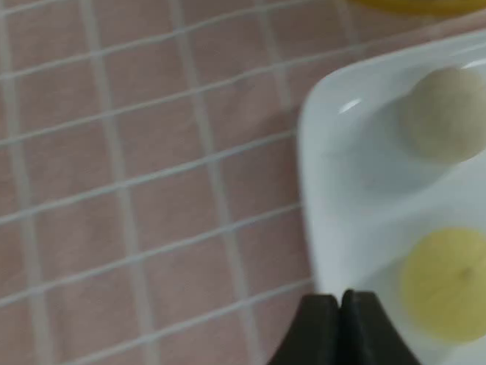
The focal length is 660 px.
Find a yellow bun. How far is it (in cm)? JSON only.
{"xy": [456, 282], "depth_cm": 30.4}
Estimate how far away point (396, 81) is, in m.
0.37
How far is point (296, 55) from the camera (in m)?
0.39
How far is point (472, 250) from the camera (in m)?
0.31
